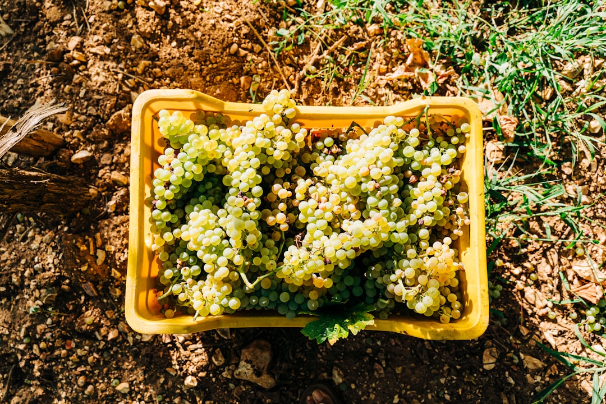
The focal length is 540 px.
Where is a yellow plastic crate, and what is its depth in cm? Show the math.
Position in the image: (307, 116)
Endpoints: (131, 205), (482, 229)
Span in the image = √((482 − 131)² + (229 − 205)²) = 352 px
True span ≈ 50.4 cm
Depth = focal length × true span ÷ span in the image = 540 × 50.4 ÷ 352 = 77.3 cm
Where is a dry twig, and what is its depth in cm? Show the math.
Position in the image: (266, 47)
Endpoints: (237, 8), (289, 90)
Span in the image = √((289 − 237)² + (90 − 8)²) = 97 px
True span ≈ 18.6 cm
Depth = focal length × true span ÷ span in the image = 540 × 18.6 ÷ 97 = 103.5 cm
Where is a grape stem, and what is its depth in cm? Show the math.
Position in the image: (262, 276)
Endpoints: (244, 284), (285, 239)
Span in the image = √((285 − 244)² + (284 − 239)²) = 61 px
True span ≈ 8.1 cm
Depth = focal length × true span ÷ span in the image = 540 × 8.1 ÷ 61 = 71.7 cm
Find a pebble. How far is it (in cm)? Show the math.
Position in the image: (256, 364)
Endpoints: (255, 340), (257, 384)
Span in the image = √((257 − 255)² + (384 − 340)²) = 44 px
True span ≈ 8.1 cm
Depth = focal length × true span ÷ span in the image = 540 × 8.1 ÷ 44 = 99.4 cm
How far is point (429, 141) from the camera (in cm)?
77.7
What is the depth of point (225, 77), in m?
1.021
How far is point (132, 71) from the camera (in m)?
1.016
